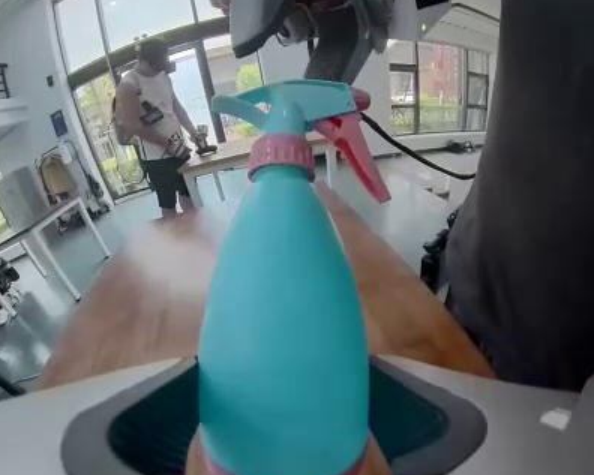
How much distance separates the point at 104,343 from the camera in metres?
0.24

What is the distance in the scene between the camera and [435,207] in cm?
224.3

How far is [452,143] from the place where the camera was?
4.28 metres

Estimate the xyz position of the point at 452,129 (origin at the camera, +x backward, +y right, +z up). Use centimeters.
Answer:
(-452.5, 363.8, 254.1)

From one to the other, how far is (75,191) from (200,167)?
146.91 inches

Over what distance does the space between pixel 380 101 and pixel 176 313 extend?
4.67m

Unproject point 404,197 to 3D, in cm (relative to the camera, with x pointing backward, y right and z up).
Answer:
(-251.1, 124.6, 47.6)

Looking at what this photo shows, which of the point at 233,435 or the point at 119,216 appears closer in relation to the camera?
the point at 233,435

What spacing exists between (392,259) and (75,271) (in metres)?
2.95

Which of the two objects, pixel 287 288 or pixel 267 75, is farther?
pixel 267 75

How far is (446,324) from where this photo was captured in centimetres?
23.7

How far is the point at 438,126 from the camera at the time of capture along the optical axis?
4.44 m

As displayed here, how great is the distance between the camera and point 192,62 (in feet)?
9.79

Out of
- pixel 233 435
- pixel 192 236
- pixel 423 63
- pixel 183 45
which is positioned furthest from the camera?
pixel 423 63

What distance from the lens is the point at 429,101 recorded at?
4.11 meters

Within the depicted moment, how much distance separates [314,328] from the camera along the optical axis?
8.4 cm

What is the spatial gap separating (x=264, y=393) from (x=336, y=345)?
0.03 m

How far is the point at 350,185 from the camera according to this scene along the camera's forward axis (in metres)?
2.94

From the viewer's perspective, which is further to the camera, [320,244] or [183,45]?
[183,45]

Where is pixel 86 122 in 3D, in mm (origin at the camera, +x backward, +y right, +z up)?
(-2863, -3706, 2130)

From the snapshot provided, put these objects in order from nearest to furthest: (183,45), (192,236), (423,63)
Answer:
(192,236), (183,45), (423,63)

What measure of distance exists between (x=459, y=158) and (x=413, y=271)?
16.458ft

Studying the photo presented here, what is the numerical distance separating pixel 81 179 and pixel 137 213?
1.48 meters
